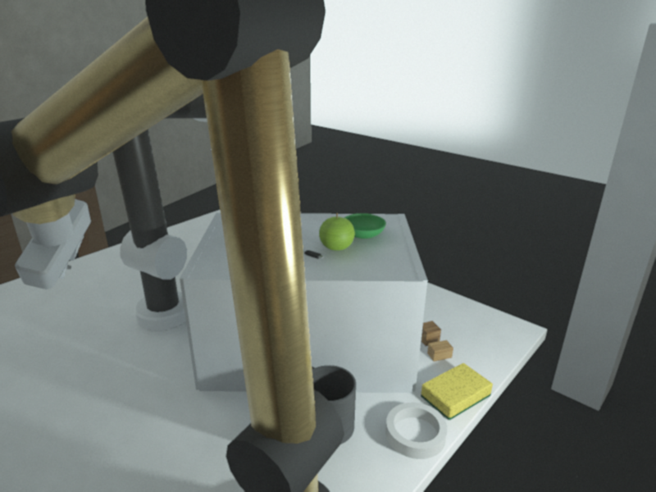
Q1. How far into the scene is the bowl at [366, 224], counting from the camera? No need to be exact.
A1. 1001 mm

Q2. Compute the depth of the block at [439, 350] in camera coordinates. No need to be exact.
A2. 991 mm

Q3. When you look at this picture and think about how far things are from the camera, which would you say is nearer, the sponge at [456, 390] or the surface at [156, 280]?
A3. The sponge at [456, 390]

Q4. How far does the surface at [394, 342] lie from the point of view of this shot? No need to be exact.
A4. 867 mm

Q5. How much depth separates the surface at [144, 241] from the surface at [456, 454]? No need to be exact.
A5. 824 mm

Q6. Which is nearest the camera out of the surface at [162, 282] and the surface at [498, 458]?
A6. The surface at [162, 282]

